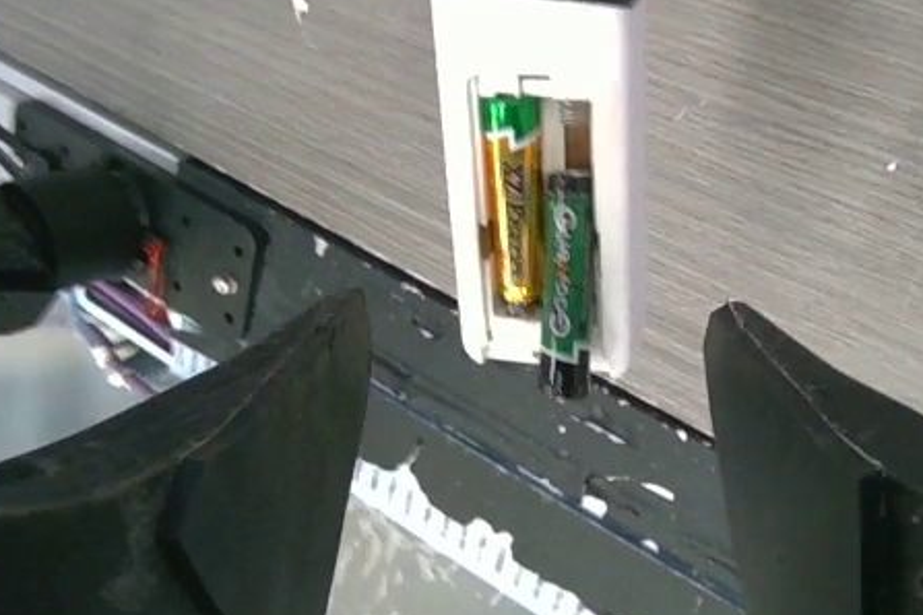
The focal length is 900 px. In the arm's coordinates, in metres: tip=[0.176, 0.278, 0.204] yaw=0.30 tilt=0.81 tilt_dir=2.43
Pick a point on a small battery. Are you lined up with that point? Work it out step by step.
Small battery: at (508, 110)
Where the gripper would land if lowered vertically: (595, 283)
Offset right in the picture: about -0.013 m
Offset up in the picture: about 0.032 m
Picture right, in the arm's axes = (cos(yaw), sin(yaw)) = (cos(0.30), sin(0.30)) = (0.955, 0.296)
Picture up, in the arm's axes = (-sin(yaw), cos(yaw)) = (-0.296, 0.955)
Move = offset right * picture right + offset up * picture up = -0.013 * (0.955, 0.296) + 0.032 * (-0.296, 0.955) = (-0.022, 0.027) m
Target = tip + move = (0.176, 0.278) + (-0.022, 0.027) = (0.154, 0.305) m
Length of the move = sqrt((-0.022)^2 + 0.027^2) = 0.035 m
Lined up (within 0.02 m)? 0.035 >= 0.02, so no
